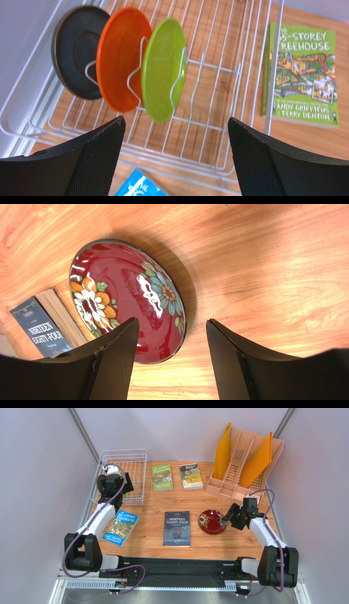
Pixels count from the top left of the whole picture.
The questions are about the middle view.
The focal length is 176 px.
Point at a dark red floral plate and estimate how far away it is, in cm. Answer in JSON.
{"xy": [127, 298], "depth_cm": 20.8}
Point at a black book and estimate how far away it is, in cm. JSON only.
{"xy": [39, 326], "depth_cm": 30.0}
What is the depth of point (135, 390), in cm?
30.5
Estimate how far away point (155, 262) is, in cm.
16.1
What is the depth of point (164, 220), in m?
0.159
